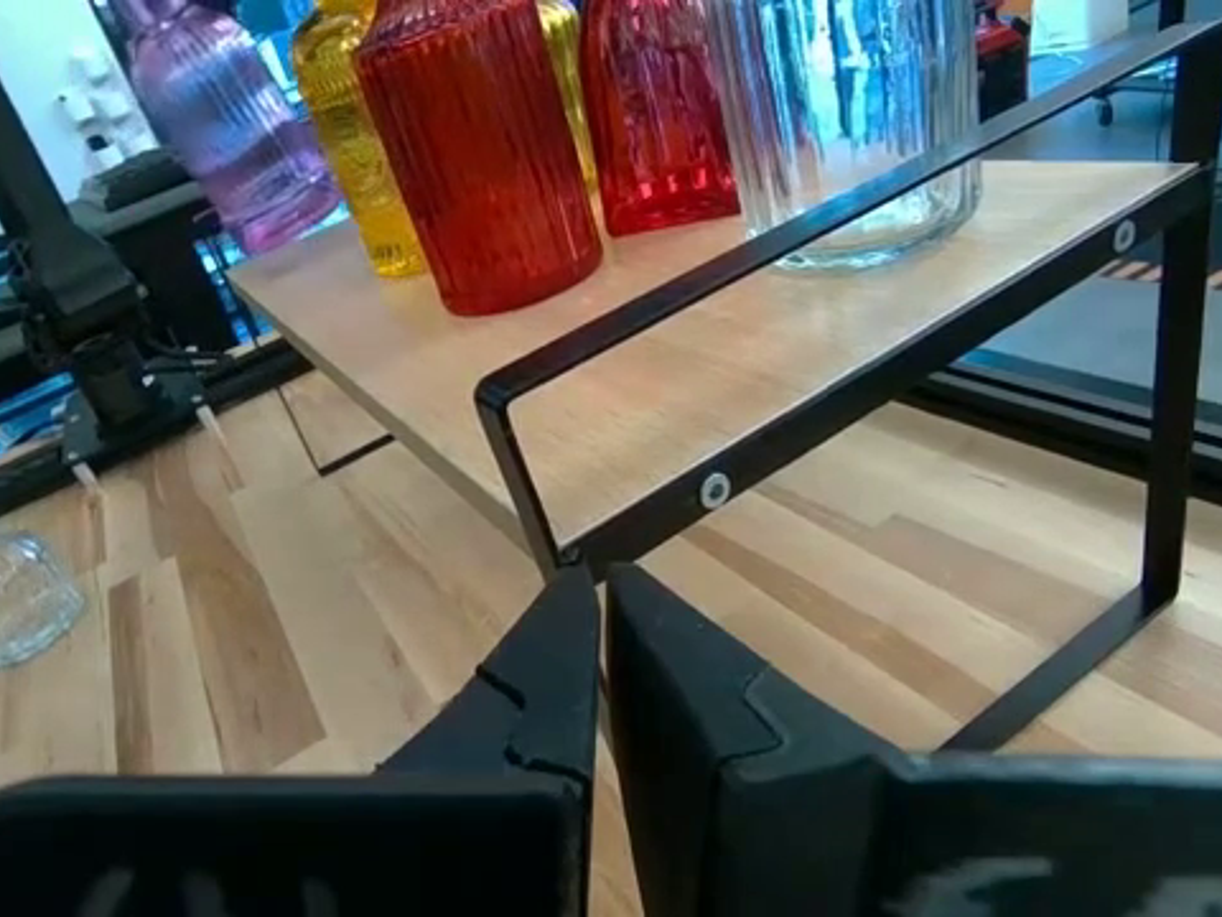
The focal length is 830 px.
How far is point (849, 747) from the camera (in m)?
0.060
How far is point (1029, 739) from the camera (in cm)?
25.0
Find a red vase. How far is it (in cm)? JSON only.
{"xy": [454, 64], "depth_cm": 24.4}
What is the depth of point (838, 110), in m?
0.204
